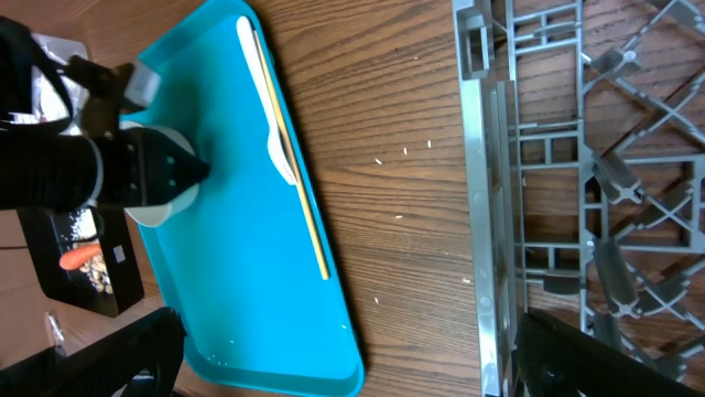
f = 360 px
closer to viewer the point at (455, 236) vs the point at (516, 65): the point at (516, 65)
the point at (356, 128) or the point at (499, 120) farther away: the point at (356, 128)
the point at (101, 110)/the point at (184, 176) farther from lens: the point at (184, 176)
the point at (391, 94) depth from viewpoint: 0.279m
